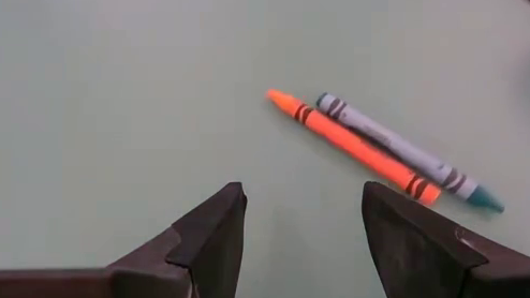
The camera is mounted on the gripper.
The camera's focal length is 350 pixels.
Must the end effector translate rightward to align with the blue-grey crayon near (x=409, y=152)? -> yes
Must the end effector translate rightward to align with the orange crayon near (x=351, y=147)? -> yes
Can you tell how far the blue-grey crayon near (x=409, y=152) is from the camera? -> Looks like 16.1 centimetres.
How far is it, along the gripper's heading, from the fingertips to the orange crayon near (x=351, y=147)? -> 6.1 centimetres more.
